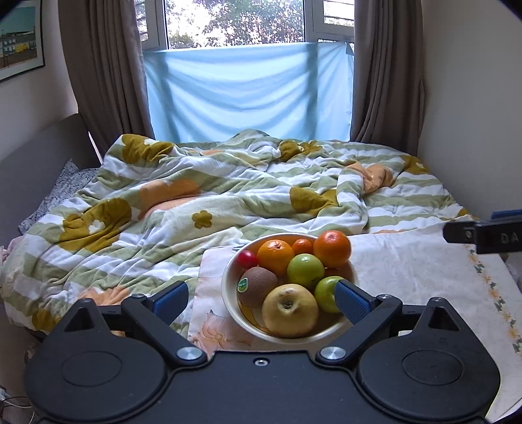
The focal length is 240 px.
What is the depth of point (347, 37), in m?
1.067
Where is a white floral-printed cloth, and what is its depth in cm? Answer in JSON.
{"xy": [414, 265], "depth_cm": 37.2}
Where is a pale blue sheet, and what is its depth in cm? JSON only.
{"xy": [292, 90], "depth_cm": 130.1}
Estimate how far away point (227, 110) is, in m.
1.364
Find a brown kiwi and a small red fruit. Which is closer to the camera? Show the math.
Brown kiwi: at (258, 281), depth ≈ 32.0 cm
Small red fruit: at (247, 259), depth ≈ 35.9 cm
Compare the depths: 32.0 < 35.9
Closer: brown kiwi
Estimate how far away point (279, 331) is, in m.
0.272
